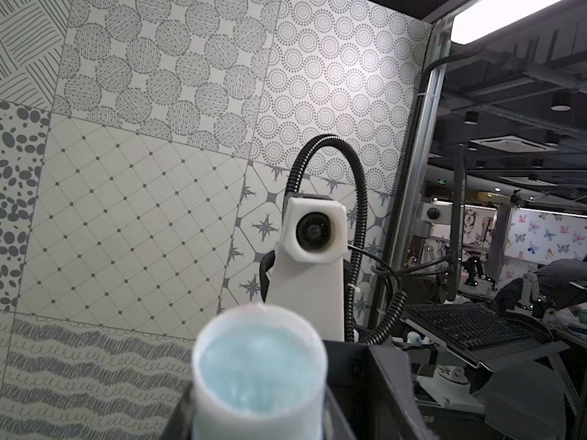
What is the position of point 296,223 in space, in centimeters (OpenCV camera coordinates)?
(0.0, 0.1, 20.1)

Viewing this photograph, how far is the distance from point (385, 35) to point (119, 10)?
51.8 centimetres

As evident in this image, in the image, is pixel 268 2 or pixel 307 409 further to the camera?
pixel 268 2

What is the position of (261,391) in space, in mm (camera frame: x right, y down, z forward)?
(-6, 29, 68)

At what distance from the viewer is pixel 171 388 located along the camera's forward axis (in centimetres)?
70.7

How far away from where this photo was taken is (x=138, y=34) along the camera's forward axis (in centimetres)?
62.4

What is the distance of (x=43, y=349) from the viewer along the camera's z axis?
2.090ft

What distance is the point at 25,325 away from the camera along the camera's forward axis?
0.625 metres

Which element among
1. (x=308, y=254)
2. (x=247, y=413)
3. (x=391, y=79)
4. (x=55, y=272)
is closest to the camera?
(x=247, y=413)

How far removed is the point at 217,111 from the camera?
0.675 metres

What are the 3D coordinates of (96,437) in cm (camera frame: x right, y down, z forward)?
(-37.5, 38.3, 68.2)

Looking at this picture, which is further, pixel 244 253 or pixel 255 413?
pixel 244 253

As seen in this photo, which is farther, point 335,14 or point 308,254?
point 335,14

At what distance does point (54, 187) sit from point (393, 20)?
0.725 meters

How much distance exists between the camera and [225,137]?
685mm

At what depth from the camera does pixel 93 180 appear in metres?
0.628

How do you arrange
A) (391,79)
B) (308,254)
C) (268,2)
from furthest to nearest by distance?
1. (391,79)
2. (268,2)
3. (308,254)

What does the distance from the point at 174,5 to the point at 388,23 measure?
426 mm

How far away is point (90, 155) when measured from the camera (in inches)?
24.51

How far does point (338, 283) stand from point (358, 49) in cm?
63.7

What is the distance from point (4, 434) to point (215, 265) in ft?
1.553

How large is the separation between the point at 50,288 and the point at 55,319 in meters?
0.053

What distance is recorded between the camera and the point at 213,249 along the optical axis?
2.296 feet
